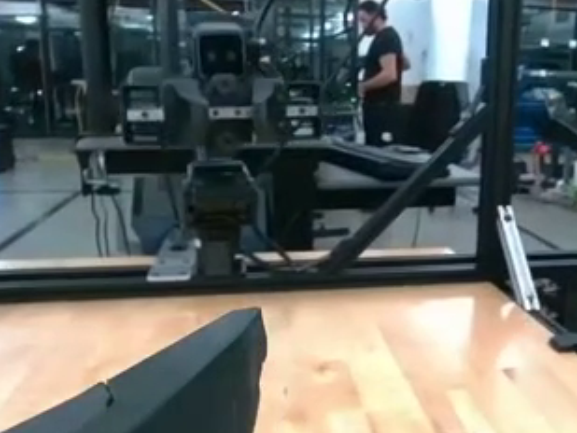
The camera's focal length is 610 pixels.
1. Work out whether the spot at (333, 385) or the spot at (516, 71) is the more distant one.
The spot at (516, 71).
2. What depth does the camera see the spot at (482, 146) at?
About 0.777 m.
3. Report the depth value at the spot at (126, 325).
About 0.697 m.
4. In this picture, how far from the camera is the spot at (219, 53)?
About 0.604 m.
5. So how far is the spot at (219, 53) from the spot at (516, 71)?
About 0.387 m.
